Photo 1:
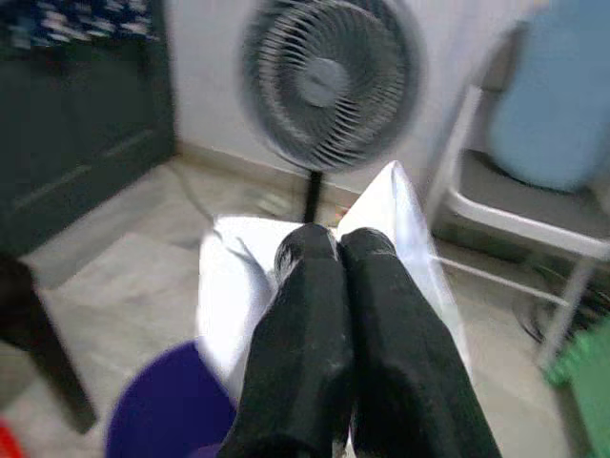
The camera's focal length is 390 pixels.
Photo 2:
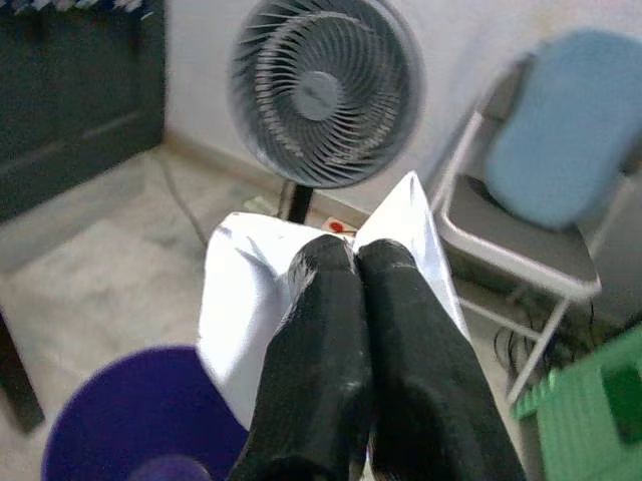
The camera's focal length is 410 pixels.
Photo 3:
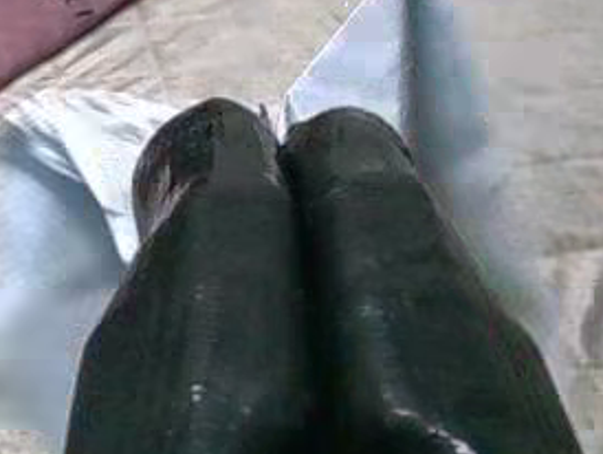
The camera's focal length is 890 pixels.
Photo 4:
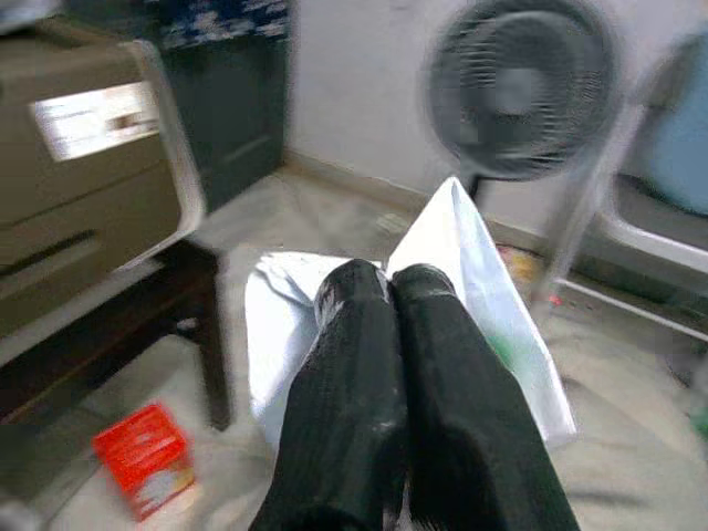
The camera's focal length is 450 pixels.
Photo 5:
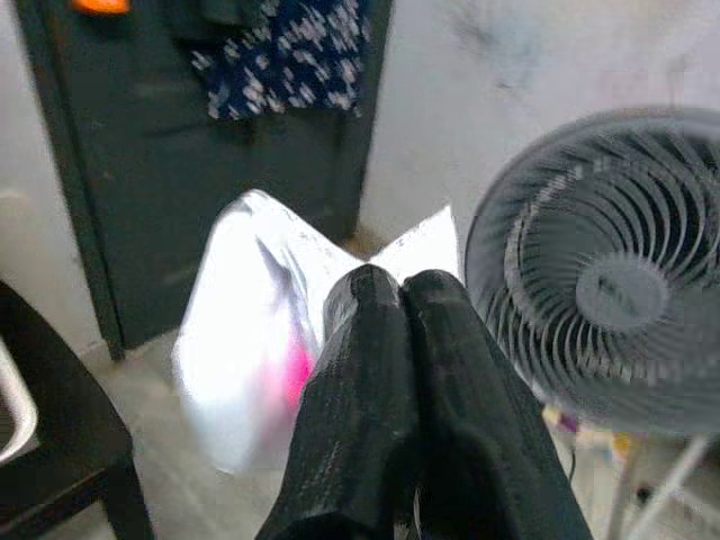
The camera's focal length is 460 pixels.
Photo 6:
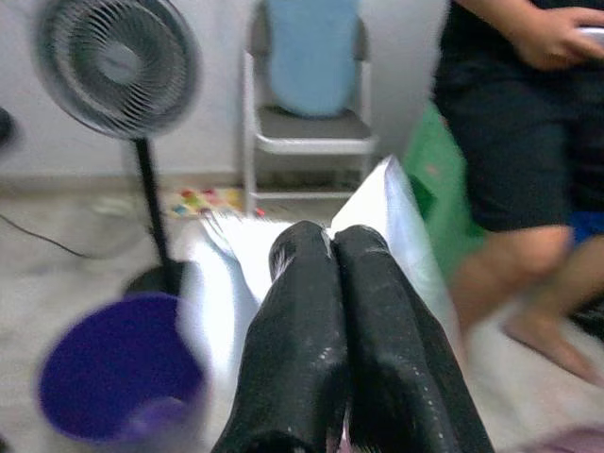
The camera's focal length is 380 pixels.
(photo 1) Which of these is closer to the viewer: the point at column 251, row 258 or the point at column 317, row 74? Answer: The point at column 251, row 258.
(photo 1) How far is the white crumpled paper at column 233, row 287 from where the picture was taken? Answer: Around 4.3 inches.
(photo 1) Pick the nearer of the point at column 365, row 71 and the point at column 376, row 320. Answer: The point at column 376, row 320.
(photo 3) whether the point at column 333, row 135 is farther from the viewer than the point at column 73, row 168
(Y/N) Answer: N.
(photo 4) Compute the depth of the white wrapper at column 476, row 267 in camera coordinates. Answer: Around 4.8 inches.
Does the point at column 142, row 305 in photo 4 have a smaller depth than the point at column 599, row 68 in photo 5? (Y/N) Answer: Y.
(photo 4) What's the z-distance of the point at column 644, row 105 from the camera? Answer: Around 41.3 inches.
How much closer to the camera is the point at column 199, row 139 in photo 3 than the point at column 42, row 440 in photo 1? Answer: 26.4 inches.
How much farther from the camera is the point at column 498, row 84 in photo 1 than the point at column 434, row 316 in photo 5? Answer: 34.8 inches.
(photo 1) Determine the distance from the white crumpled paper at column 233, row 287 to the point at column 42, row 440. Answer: Around 35.6 inches.
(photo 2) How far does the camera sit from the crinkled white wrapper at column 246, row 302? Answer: Around 4.2 inches.
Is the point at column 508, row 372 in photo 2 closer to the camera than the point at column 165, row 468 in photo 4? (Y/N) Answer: N.
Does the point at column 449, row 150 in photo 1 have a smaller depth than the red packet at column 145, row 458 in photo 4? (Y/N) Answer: N.
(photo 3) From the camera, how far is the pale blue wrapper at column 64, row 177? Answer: Around 4.8 inches.
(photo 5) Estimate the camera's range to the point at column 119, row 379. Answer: Around 38.2 inches.
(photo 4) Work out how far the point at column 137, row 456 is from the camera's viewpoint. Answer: Around 28.0 inches.
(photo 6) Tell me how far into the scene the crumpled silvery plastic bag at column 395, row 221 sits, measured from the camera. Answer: Around 5.1 inches.
